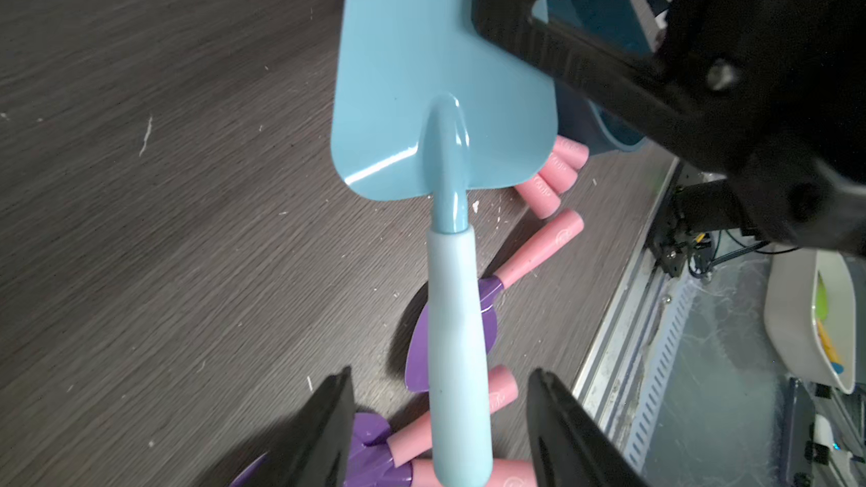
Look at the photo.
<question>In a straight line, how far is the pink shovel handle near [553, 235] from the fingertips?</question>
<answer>Approximately 249mm.</answer>
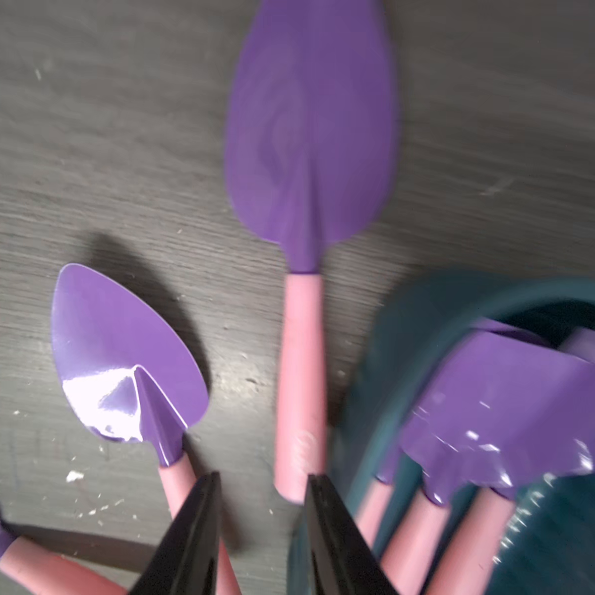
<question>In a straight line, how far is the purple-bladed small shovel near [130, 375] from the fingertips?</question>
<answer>Approximately 106mm.</answer>
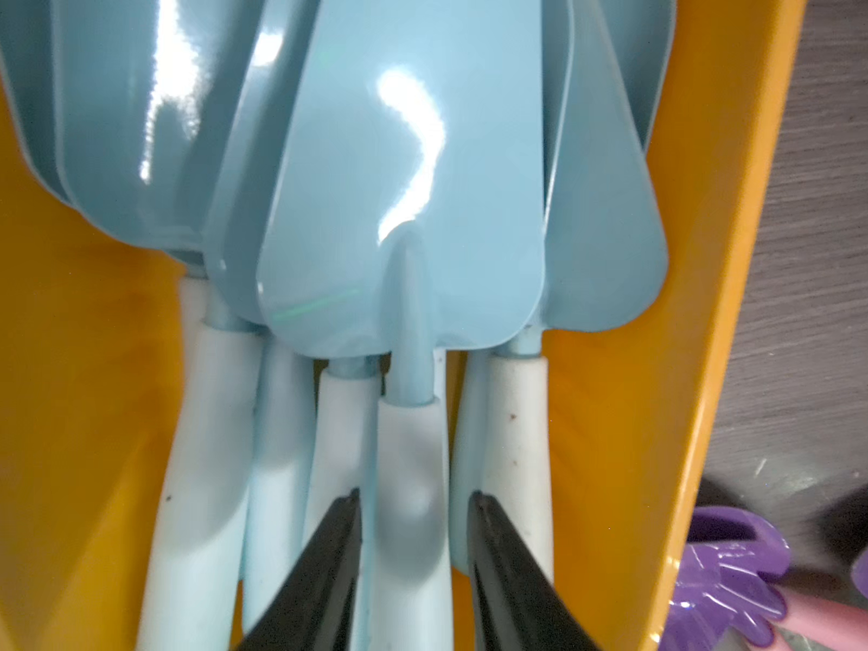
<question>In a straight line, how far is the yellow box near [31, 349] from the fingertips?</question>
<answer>Approximately 97mm.</answer>
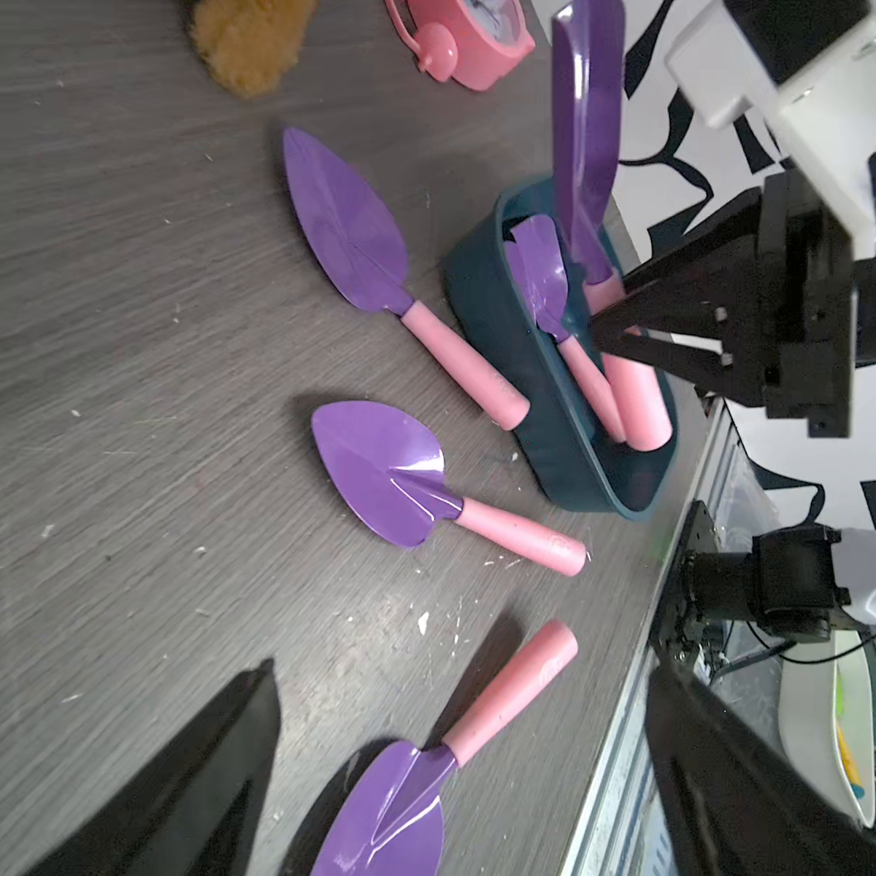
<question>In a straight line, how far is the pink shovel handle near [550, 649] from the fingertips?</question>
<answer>Approximately 237mm.</answer>
